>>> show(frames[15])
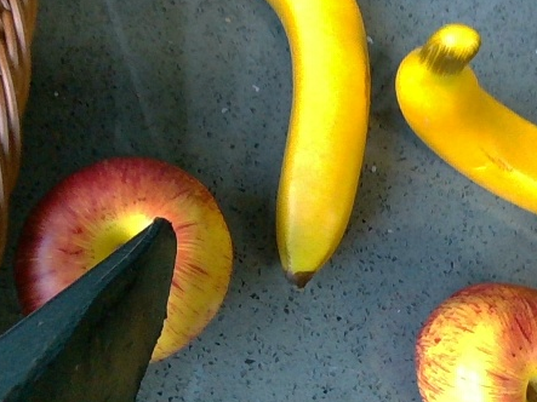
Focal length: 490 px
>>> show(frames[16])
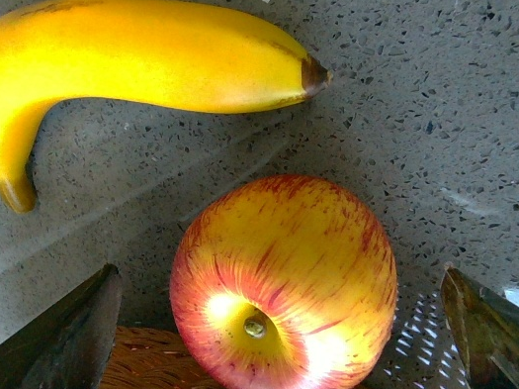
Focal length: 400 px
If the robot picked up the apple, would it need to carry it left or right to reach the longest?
left
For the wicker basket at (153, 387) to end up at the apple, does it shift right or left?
right
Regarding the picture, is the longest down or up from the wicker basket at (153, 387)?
up
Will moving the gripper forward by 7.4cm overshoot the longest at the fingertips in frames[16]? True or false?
true
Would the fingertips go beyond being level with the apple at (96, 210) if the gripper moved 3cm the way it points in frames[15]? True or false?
false
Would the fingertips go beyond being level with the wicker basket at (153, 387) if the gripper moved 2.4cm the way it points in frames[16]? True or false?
true
